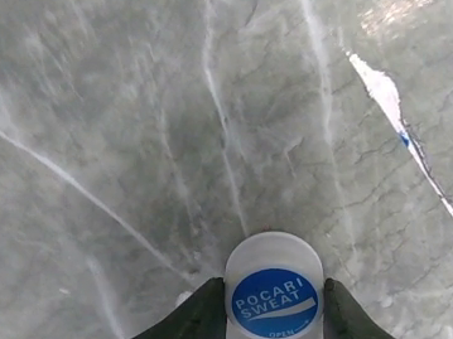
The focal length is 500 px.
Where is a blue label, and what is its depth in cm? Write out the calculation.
Position in the image: (274, 303)
Opposite edges: (231, 303), (317, 303)
Apparent size = 317 − 231 = 86 px
True size ≈ 2.5 cm
Depth = focal length × true size ÷ apparent size = 500 × 2.5 ÷ 86 = 14.5 cm
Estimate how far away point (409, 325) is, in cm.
16.7
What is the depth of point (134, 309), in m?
0.160
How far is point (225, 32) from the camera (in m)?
0.123
